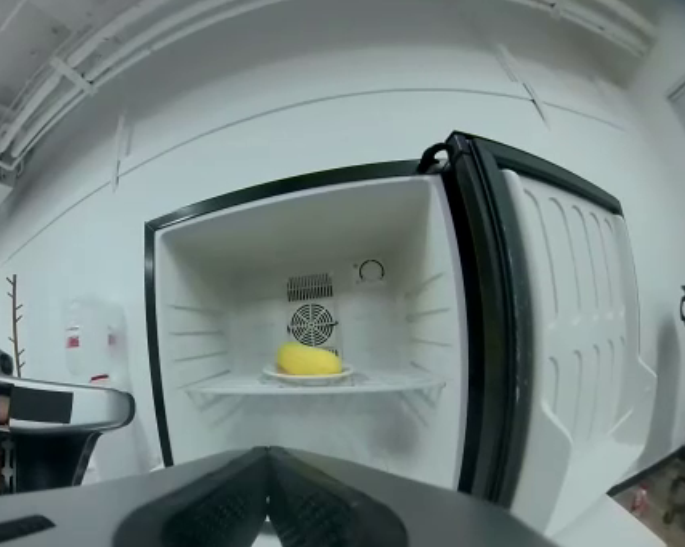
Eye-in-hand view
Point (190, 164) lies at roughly 1090 millimetres from the camera.
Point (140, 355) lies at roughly 904 millimetres from the camera.
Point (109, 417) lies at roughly 75 millimetres from the camera.
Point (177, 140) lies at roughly 1126 millimetres from the camera.
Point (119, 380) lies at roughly 844 millimetres from the camera.
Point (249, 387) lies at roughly 281 millimetres from the camera.
